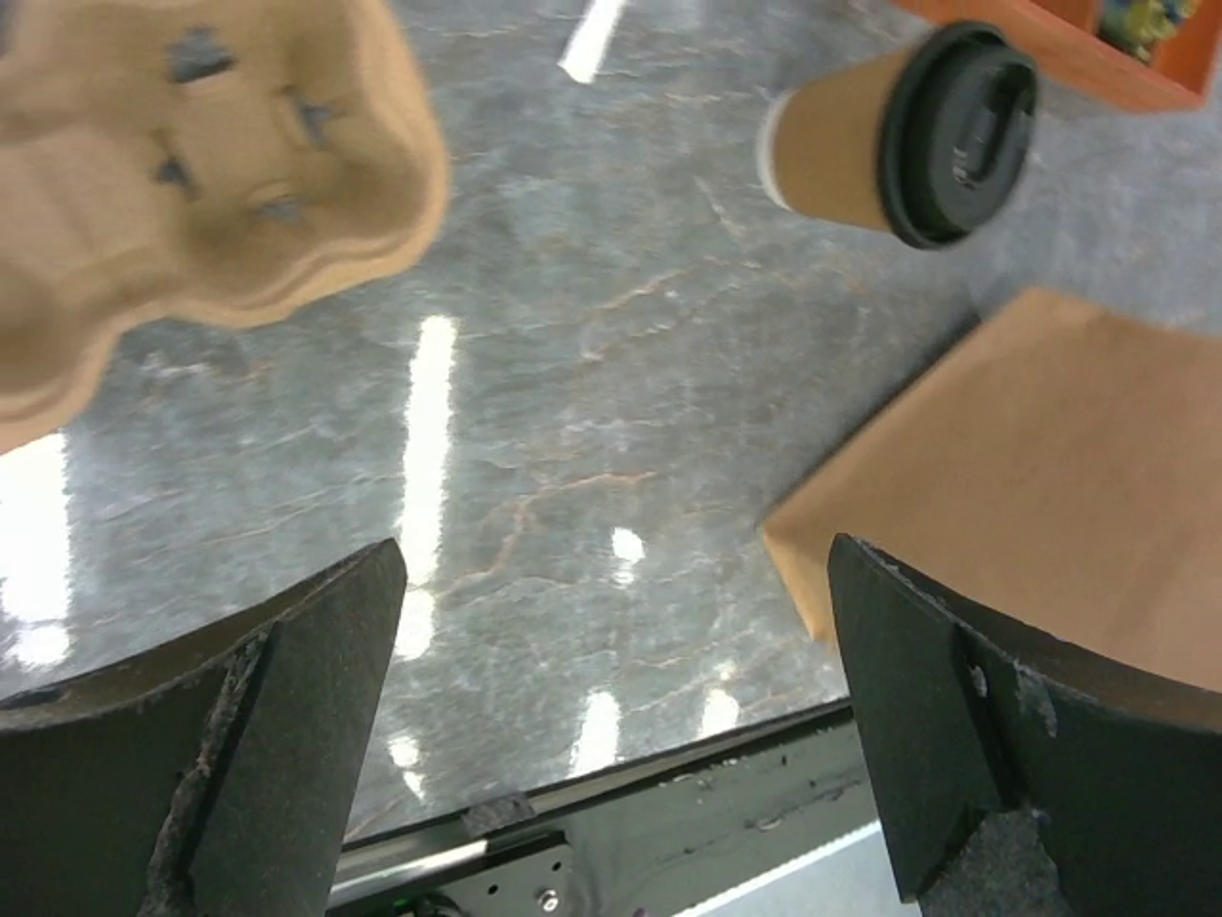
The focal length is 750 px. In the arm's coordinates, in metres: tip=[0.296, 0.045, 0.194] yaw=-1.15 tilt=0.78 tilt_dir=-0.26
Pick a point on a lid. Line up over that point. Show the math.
Lid: pixel (961, 109)
Going straight down, the gripper lands at: (369, 391)
Gap right in the image ~ 0.215 m
Gap up in the image ~ 0.108 m
Image right, in the arm's axes = (cos(yaw), sin(yaw)) = (cos(-1.15), sin(-1.15)) = (0.408, -0.913)
Image up, in the arm's axes = (-sin(yaw), cos(yaw)) = (0.913, 0.408)
Move = gap right * image right + gap up * image up = 0.215 * (0.408, -0.913) + 0.108 * (0.913, 0.408) = (0.186, -0.152) m
Goal = tip + move = (0.296, 0.045) + (0.186, -0.152) = (0.482, -0.107) m
Length of the move = sqrt(0.186**2 + (-0.152)**2) = 0.240 m
Already lined up (within 0.02 m)? 0.240 >= 0.02, so no
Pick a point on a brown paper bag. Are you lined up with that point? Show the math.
Brown paper bag: pixel (1041, 476)
Going straight down, the gripper lands at: (369, 391)
Gap right in the image ~ 0.323 m
Gap up in the image ~ -0.066 m
Image right, in the arm's axes = (cos(yaw), sin(yaw)) = (cos(-1.15), sin(-1.15)) = (0.408, -0.913)
Image up, in the arm's axes = (-sin(yaw), cos(yaw)) = (0.913, 0.408)
Move = gap right * image right + gap up * image up = 0.323 * (0.408, -0.913) + (-0.066) * (0.913, 0.408) = (0.072, -0.322) m
Goal = tip + move = (0.296, 0.045) + (0.072, -0.322) = (0.368, -0.277) m
Length of the move = sqrt(0.072**2 + (-0.322)**2) = 0.330 m
Lined up (within 0.02 m)? 0.330 >= 0.02, so no
